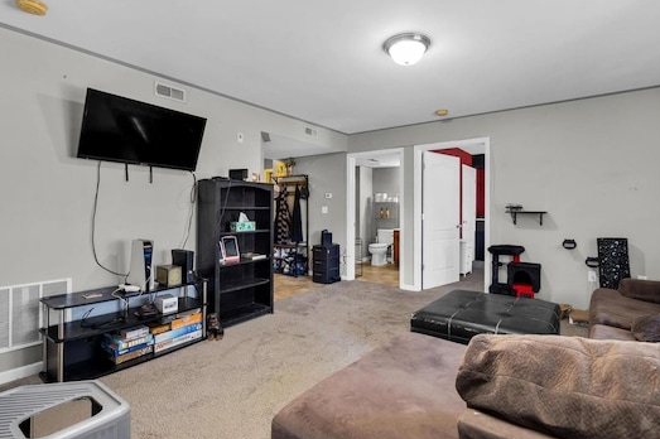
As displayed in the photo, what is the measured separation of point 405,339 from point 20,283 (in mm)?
2775

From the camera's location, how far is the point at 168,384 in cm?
248

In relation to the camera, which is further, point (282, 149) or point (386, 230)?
point (386, 230)

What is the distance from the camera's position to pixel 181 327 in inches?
122

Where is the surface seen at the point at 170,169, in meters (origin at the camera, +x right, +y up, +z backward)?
(-1.57, 0.50, -3.43)

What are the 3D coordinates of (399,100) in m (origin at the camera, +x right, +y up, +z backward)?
(0.84, 1.43, -3.88)

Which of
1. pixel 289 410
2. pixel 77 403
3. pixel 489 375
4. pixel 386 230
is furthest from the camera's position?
pixel 386 230

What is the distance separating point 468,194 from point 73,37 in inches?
238

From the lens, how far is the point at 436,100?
3.84 metres

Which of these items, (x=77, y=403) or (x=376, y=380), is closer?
(x=376, y=380)

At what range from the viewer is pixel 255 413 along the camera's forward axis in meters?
2.10

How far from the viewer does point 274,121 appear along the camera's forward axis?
4.43 meters

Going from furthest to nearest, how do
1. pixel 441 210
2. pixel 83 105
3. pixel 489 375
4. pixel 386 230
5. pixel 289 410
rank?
pixel 386 230
pixel 441 210
pixel 83 105
pixel 289 410
pixel 489 375

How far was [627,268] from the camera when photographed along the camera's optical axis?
3.32 meters

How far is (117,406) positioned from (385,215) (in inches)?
284

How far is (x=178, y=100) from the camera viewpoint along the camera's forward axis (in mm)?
3461

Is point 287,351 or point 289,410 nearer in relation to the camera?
point 289,410

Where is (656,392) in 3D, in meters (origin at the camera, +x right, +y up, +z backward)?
(0.68, -0.36, -0.66)

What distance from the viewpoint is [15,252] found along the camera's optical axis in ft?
8.50

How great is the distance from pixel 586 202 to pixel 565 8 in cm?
247

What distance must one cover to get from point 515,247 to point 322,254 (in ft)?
9.52

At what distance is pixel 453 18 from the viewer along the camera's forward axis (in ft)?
7.10

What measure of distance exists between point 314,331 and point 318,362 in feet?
2.28
